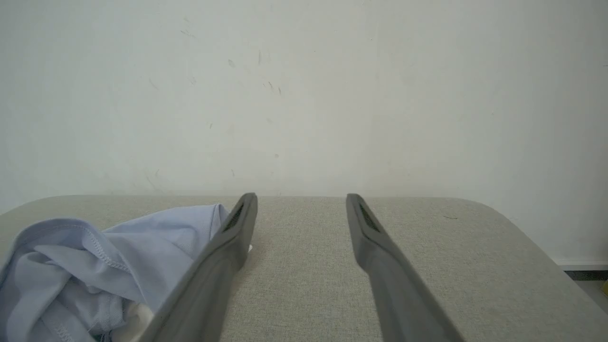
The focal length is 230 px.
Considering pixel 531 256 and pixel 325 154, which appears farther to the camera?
pixel 325 154

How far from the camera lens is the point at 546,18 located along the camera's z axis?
38.5 cm

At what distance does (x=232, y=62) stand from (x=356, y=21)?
0.858 feet

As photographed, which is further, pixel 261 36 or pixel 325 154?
pixel 325 154

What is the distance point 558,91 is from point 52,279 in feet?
2.618

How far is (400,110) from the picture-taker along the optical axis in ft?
1.615

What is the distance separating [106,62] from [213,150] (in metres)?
0.310

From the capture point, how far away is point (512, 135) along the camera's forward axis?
1.590 feet

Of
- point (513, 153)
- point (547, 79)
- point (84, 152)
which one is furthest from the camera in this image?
point (84, 152)

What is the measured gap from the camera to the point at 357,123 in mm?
516

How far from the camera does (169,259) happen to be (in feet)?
0.785

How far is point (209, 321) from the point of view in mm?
61

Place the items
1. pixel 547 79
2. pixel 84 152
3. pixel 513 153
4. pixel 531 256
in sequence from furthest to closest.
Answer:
pixel 84 152, pixel 513 153, pixel 547 79, pixel 531 256

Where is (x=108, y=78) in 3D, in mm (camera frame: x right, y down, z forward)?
(-456, -218, 542)

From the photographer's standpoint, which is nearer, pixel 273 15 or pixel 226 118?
pixel 273 15

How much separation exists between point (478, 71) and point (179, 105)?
2.095 feet

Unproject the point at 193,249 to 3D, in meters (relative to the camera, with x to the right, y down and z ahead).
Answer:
(-0.124, 0.092, 0.270)

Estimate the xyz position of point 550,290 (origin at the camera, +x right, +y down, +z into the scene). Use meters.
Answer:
(0.290, 0.140, 0.254)

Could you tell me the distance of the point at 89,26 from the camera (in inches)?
19.37

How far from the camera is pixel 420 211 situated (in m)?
0.408

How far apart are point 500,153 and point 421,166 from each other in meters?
0.170

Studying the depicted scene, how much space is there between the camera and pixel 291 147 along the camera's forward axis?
56.2 centimetres

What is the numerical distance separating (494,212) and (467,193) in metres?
0.149
